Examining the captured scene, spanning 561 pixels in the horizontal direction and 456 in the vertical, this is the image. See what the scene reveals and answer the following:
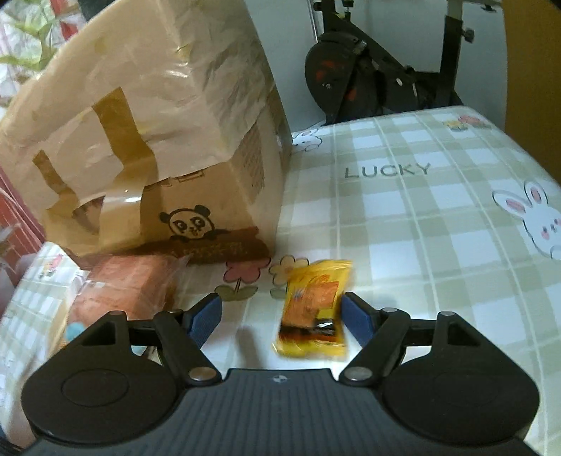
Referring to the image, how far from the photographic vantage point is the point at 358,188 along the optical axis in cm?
24.1

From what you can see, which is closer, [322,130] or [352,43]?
[322,130]

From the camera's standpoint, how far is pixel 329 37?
966mm

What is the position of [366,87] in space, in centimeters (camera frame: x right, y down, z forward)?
(38.9, -63.8, 103.5)

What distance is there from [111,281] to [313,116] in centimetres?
155.9

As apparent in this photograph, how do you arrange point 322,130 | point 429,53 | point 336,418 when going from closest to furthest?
point 336,418, point 322,130, point 429,53

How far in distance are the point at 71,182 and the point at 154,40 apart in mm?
145

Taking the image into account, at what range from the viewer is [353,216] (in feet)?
0.714

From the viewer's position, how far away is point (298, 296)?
0.165 m

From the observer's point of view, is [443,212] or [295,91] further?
[295,91]

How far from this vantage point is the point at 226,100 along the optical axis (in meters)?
0.150

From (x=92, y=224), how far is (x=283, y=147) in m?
0.218

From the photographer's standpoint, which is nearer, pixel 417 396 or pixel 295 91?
pixel 417 396

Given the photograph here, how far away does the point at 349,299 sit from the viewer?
4.78 inches

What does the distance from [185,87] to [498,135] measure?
0.356 meters

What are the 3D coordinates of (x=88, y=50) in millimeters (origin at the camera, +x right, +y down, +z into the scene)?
(-112, -105, 96)

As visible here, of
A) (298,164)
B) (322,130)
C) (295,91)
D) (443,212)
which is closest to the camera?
(443,212)

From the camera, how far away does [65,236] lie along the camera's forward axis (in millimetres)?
235

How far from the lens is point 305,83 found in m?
1.377

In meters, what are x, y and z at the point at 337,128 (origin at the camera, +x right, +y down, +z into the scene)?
(0.082, -0.143, 0.356)

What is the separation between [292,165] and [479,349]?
0.282 meters

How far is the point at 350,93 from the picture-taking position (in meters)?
1.121

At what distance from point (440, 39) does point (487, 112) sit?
14.73 inches
